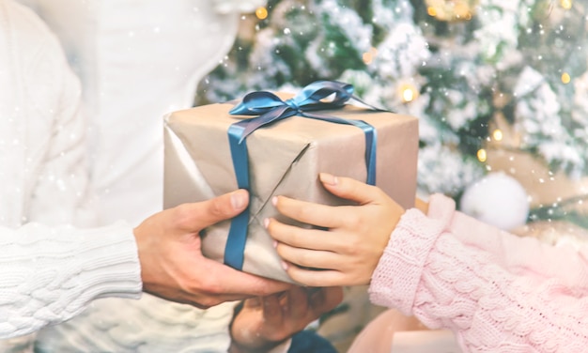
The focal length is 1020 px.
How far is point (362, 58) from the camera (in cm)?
149.5
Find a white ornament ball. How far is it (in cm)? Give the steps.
Pixel: (497, 201)
Opposite edges: (463, 193), (528, 208)
Size in pixels = sqrt((528 - 463)^2 + (208 - 193)^2) = 67 px
True size: about 9.8 cm
Distance from the camera = focal length * true size / size in pixels = 1020 * 9.8 / 67 = 149.2 cm
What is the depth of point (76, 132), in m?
1.433
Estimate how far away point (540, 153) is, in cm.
147.4
